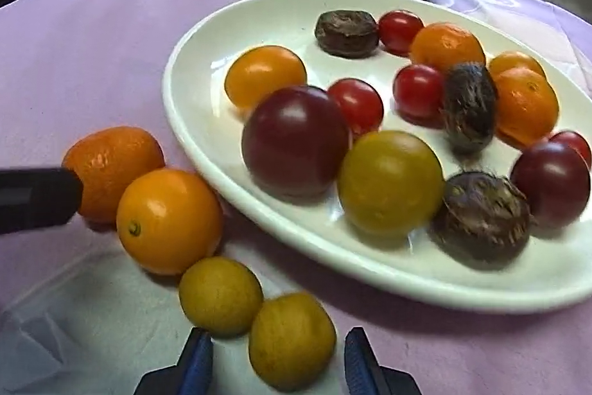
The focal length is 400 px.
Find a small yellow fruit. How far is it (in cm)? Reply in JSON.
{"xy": [293, 338], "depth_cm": 10.8}
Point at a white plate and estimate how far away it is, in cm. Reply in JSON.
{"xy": [560, 272], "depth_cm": 12.8}
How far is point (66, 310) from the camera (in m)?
0.133
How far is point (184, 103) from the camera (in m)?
0.157
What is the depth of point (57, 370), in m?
0.118
